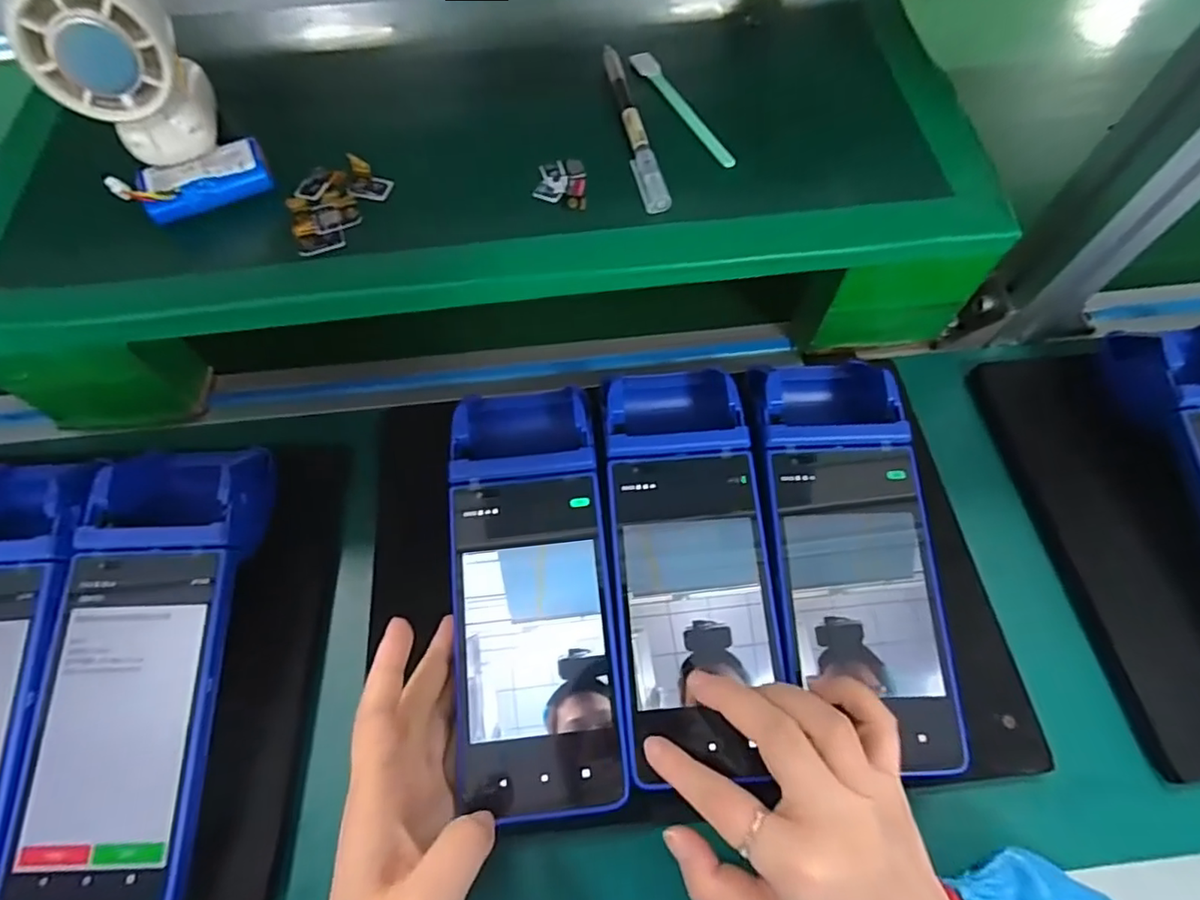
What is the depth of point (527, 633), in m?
0.296
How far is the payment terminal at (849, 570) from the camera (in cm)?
31.9
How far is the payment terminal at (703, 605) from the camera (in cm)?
31.5
